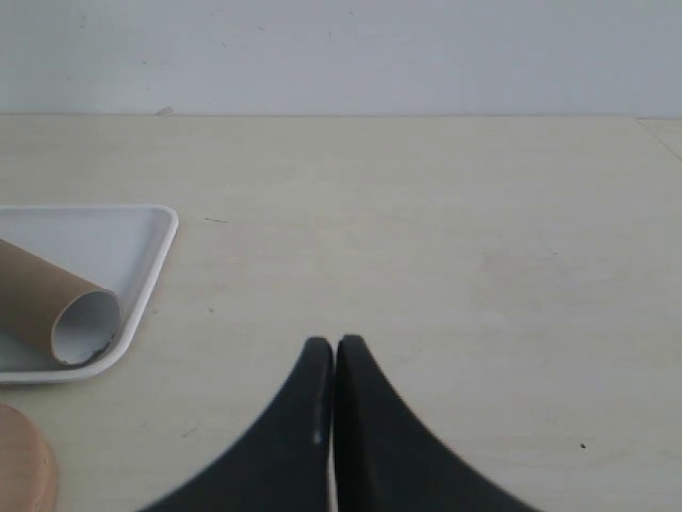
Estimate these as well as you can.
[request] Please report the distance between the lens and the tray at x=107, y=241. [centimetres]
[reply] ~44.7 centimetres
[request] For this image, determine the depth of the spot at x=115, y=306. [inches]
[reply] ~14.0 inches
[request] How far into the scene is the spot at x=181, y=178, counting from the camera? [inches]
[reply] ~21.3 inches
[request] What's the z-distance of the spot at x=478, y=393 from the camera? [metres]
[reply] ~0.318 metres
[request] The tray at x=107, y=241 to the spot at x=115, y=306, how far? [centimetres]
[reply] ~10.9 centimetres
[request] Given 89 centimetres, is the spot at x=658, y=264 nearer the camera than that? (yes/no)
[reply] Yes
